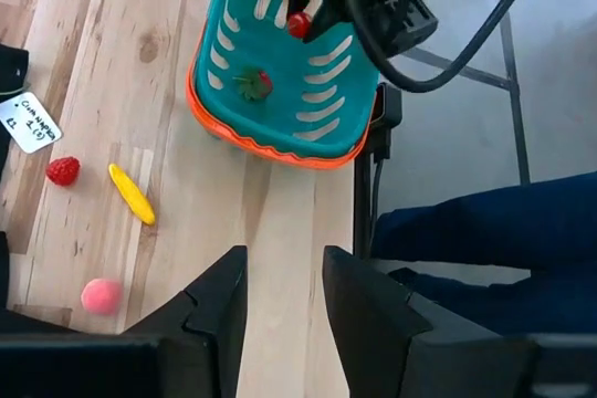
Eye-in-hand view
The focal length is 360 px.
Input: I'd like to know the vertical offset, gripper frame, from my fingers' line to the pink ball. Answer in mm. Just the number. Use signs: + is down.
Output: 118
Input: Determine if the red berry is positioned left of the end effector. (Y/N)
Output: Y
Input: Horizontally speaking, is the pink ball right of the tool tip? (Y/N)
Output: N
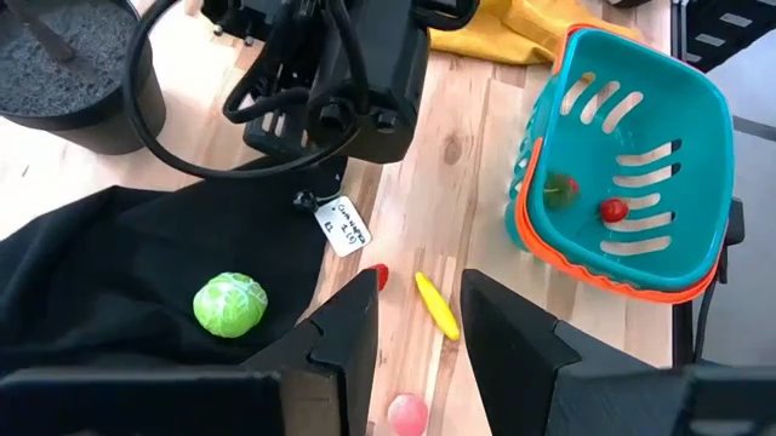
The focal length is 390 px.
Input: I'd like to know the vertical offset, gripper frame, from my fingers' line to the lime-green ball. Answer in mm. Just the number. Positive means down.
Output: 101
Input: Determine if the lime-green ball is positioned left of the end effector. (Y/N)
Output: Y
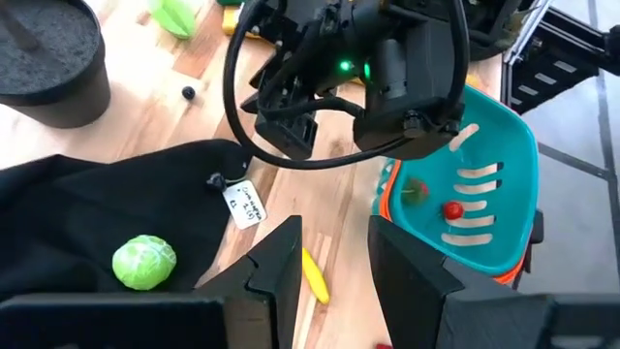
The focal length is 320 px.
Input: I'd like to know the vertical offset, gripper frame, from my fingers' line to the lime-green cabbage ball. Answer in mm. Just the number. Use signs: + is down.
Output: 112
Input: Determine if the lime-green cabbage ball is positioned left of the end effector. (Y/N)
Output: Y
